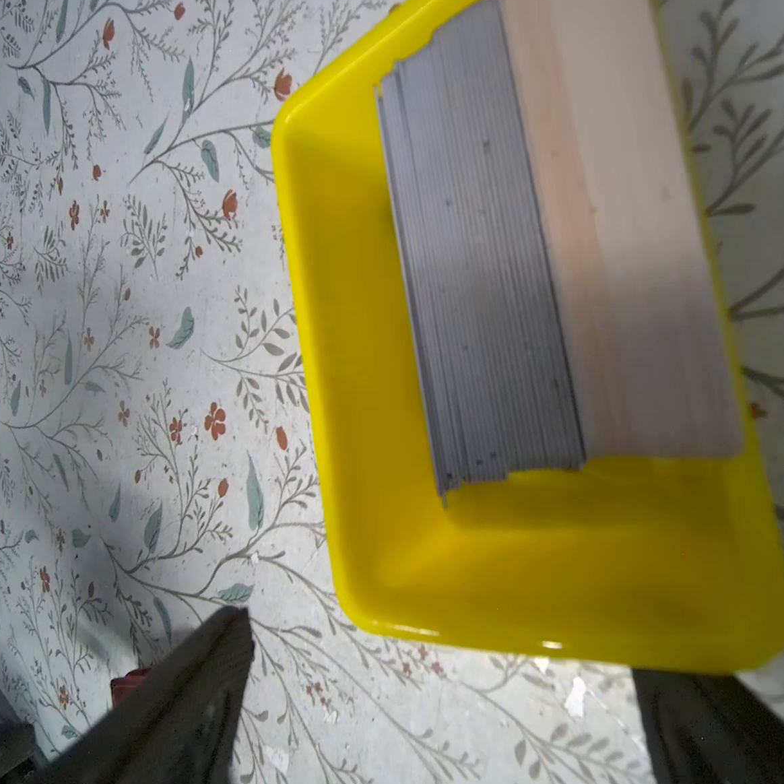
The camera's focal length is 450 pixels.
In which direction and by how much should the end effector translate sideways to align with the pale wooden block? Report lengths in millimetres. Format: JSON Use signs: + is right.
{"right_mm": 26}
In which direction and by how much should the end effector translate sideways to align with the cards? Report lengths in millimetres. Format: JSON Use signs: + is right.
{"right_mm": 6}
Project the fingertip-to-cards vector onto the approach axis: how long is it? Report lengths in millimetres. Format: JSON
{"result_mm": 25}
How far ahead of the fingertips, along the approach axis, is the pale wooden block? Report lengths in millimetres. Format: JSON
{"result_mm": 15}
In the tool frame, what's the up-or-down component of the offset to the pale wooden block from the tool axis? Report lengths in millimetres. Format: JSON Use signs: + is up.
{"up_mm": 75}
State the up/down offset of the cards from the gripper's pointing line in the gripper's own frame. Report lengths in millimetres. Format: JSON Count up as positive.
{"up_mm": 68}
